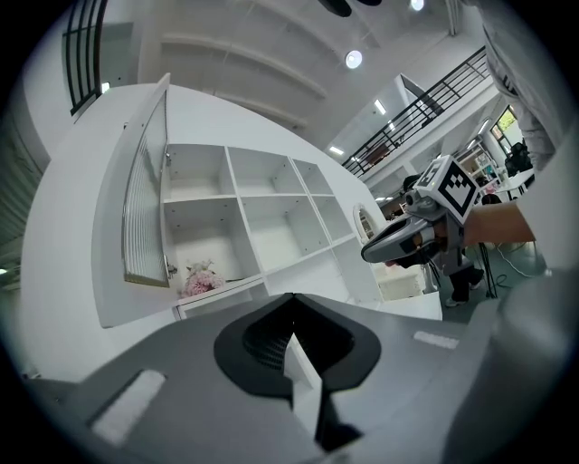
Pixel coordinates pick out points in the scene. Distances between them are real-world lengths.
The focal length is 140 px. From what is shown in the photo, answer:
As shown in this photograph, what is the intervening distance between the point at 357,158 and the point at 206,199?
4881 mm

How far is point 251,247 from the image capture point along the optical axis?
44.9cm

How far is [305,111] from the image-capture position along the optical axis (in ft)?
12.231

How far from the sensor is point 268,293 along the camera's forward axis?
0.414 m

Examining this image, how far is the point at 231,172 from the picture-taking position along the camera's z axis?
0.519m

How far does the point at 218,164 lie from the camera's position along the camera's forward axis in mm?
642

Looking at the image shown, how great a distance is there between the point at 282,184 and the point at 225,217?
0.453 metres

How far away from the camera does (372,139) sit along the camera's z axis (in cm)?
327.8

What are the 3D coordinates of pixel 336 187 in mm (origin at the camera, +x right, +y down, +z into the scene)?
(535, -514, 1527)

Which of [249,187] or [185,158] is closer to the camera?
[185,158]

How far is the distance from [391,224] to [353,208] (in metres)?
1.473

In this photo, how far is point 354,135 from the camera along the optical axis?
4.393 meters

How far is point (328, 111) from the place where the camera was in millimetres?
3717

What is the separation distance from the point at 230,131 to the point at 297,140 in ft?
2.970

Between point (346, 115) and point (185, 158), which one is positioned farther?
point (346, 115)

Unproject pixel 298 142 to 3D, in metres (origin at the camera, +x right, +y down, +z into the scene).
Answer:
(0.092, -1.090, 1.521)

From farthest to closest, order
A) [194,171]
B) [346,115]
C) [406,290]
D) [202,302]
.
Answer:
[346,115]
[406,290]
[194,171]
[202,302]

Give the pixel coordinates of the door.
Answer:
(145, 191)
